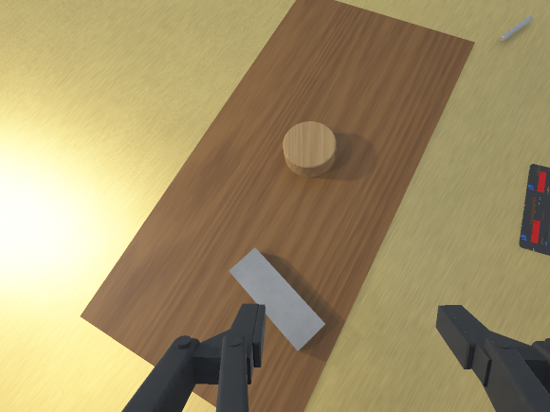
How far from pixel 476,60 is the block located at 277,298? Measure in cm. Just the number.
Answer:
33.2
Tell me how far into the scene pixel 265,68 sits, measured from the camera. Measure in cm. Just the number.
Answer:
40.6
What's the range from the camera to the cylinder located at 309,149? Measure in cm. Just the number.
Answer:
33.6
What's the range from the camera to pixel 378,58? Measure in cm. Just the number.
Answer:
39.3
